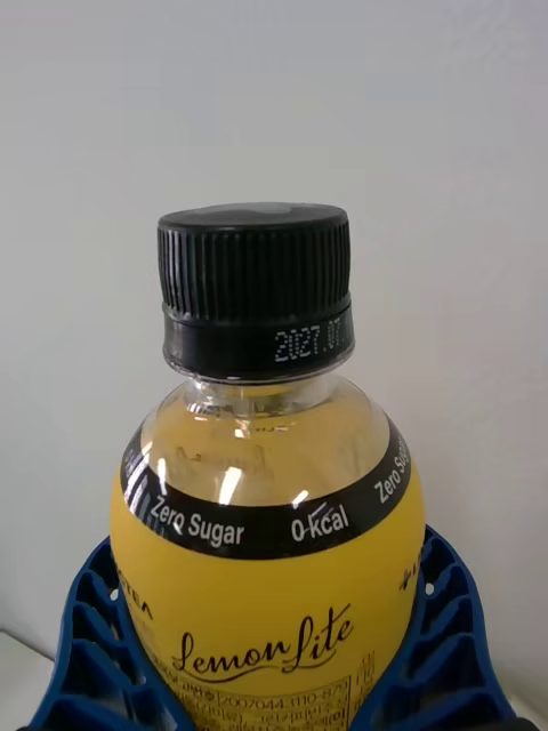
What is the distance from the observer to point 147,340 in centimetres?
32.9

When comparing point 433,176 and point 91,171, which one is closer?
point 433,176

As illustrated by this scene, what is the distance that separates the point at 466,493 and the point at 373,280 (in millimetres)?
152

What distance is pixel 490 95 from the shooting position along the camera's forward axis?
20.5 centimetres

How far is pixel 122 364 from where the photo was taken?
13.67 inches

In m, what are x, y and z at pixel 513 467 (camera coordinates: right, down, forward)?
(0.147, 0.062, 0.271)

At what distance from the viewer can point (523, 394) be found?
0.827 feet

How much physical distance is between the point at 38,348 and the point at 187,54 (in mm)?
253

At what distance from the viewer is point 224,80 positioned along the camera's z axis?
0.243 metres

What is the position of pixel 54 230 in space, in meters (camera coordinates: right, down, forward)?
(-0.158, -0.099, 0.321)

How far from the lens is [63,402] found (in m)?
0.388

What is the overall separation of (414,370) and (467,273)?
64 mm

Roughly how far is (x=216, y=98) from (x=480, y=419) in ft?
0.786

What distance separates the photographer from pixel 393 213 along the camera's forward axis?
239 mm

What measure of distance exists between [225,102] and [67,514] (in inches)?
15.89

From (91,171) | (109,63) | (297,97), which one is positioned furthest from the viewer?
(91,171)

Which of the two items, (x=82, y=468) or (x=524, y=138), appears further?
(x=82, y=468)

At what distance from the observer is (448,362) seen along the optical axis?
26.0cm

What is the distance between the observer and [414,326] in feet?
0.849

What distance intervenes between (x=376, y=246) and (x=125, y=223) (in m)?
0.167

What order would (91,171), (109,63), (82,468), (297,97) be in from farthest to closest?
(82,468), (91,171), (109,63), (297,97)

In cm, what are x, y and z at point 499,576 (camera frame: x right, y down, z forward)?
(15.7, 14.5, 30.6)

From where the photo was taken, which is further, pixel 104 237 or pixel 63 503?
pixel 63 503
